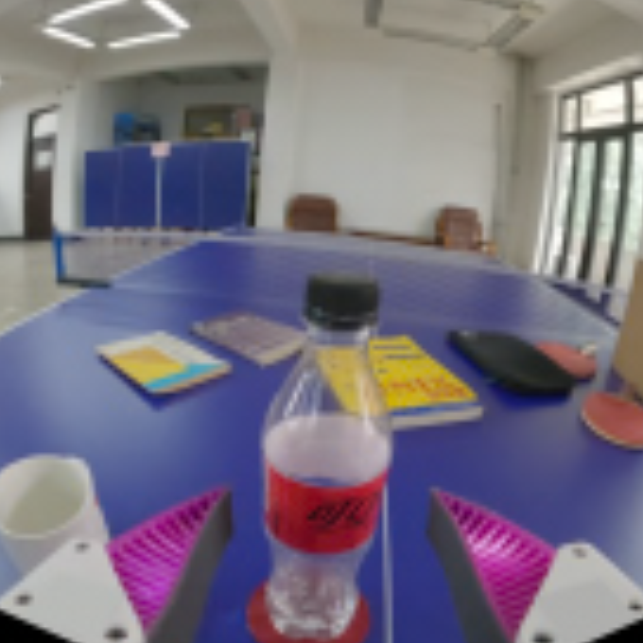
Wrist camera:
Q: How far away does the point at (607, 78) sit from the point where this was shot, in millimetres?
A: About 3341 millimetres
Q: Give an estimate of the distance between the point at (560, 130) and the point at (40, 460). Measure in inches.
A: About 255.5 inches
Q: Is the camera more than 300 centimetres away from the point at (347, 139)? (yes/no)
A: Yes
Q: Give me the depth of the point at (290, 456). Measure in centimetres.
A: About 16.6 centimetres
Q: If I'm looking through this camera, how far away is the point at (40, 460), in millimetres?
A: About 253 millimetres
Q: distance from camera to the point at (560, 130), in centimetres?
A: About 476.4 centimetres
